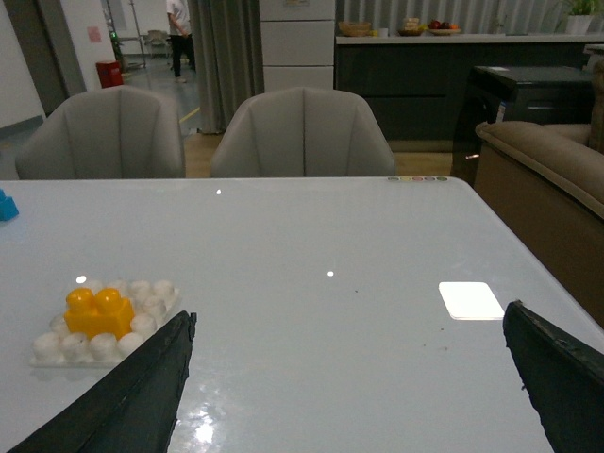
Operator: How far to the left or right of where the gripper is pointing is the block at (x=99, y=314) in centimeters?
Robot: 23.4 centimeters to the left
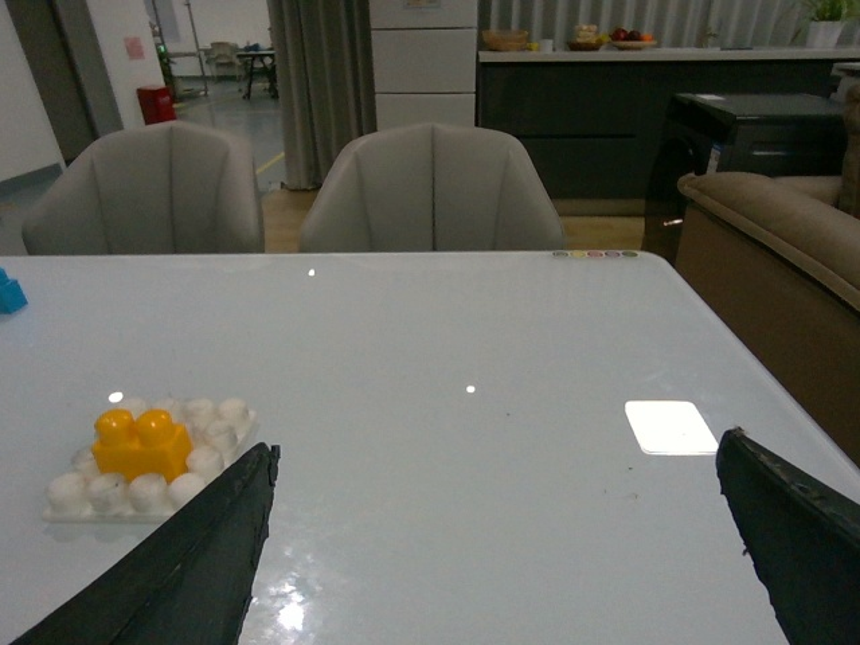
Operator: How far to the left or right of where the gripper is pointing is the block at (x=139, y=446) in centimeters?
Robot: 23.7 centimeters to the left
